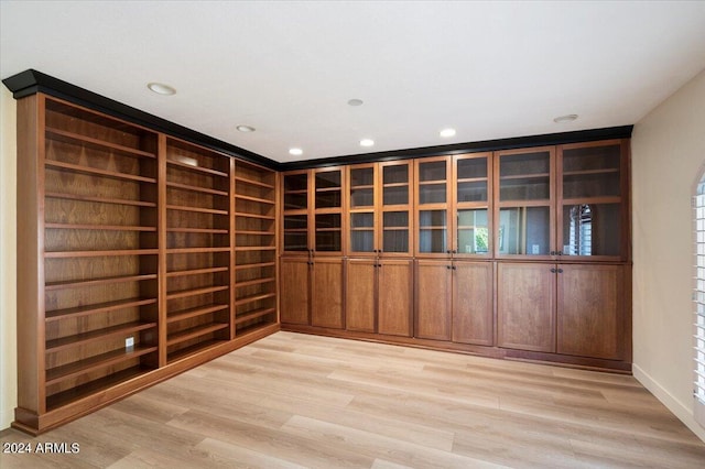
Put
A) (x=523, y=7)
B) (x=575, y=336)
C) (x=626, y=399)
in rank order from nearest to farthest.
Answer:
(x=523, y=7) → (x=626, y=399) → (x=575, y=336)

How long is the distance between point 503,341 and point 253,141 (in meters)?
3.58

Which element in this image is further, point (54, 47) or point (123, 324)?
point (123, 324)

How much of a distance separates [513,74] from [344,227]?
2.69m

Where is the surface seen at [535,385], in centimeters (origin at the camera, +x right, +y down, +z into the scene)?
(165, 137, 293)

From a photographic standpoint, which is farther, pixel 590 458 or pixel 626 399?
pixel 626 399

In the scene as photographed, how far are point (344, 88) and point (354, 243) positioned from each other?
231cm

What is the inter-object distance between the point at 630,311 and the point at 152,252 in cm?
456

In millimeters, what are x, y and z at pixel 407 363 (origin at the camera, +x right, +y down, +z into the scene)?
(580, 1378, 3453)

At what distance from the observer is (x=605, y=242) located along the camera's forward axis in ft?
10.8

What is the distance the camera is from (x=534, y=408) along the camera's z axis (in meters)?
2.52

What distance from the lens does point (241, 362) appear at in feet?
11.5

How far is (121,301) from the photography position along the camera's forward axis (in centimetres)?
291

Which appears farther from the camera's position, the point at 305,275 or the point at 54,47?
the point at 305,275

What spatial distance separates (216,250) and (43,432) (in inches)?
74.7

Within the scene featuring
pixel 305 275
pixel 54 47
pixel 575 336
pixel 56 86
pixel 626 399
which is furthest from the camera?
pixel 305 275

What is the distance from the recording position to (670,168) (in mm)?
2529

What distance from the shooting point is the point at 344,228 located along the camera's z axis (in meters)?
4.36

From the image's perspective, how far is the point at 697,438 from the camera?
2.13 meters

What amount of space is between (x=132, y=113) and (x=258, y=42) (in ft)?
5.34

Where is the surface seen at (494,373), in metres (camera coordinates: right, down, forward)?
(1.39, 1.37, 3.19)

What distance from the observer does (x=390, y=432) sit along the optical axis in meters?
2.22

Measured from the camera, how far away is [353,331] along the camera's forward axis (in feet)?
14.1
